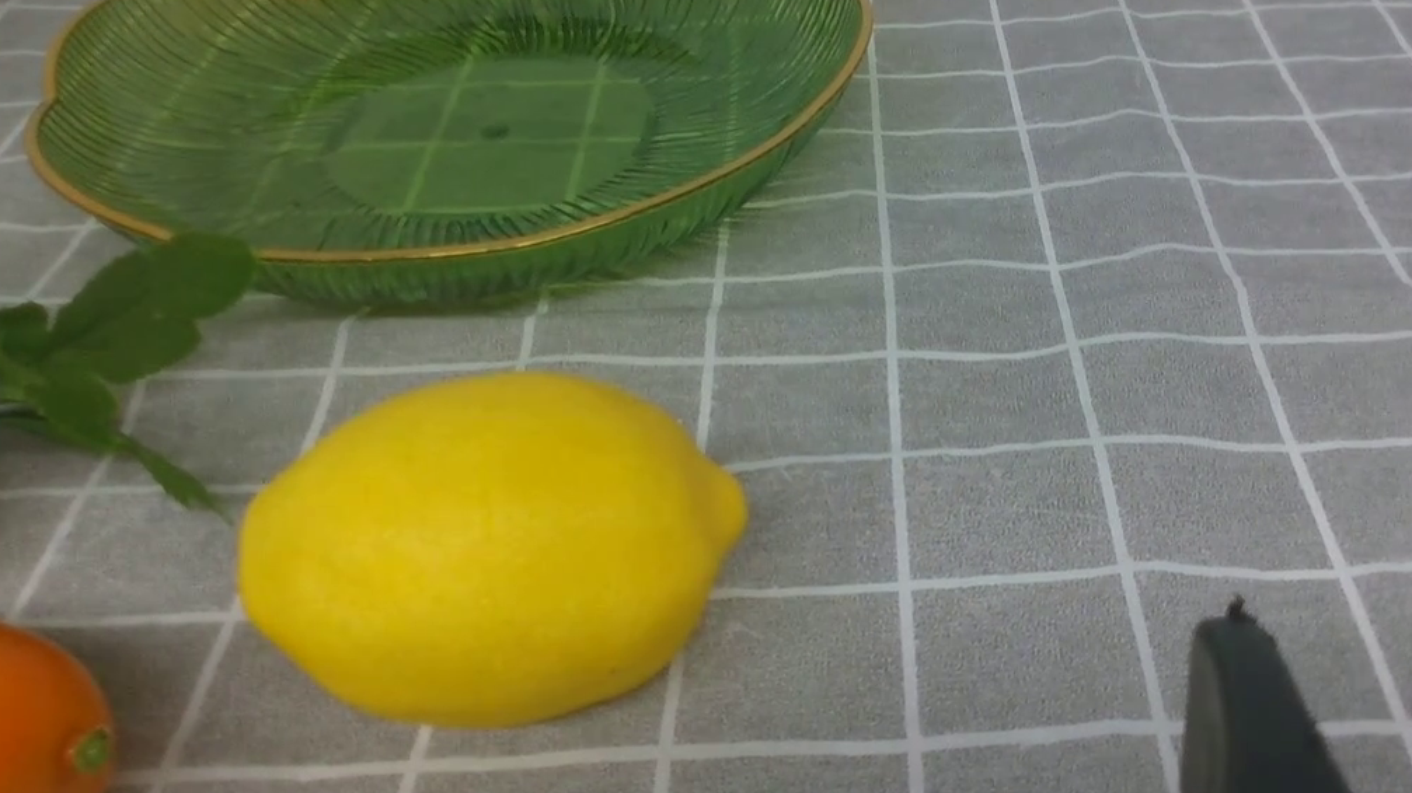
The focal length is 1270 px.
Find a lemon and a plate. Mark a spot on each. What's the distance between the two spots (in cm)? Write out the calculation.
Lemon: at (490, 548), depth ≈ 21.6 cm
Plate: at (447, 116), depth ≈ 42.6 cm
Offset across the image ≈ 14.4 cm
Depth offset = 42.6 - 21.6 = 21.0 cm
Total distance = sqrt(offset across the image^2 + depth offset^2) = sqrt(14.4^2 + 21.0^2) = 25.5 cm
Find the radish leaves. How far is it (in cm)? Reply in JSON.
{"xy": [96, 341], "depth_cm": 30.3}
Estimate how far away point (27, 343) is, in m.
0.303
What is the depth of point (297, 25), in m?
0.449
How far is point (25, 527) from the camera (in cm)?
29.3
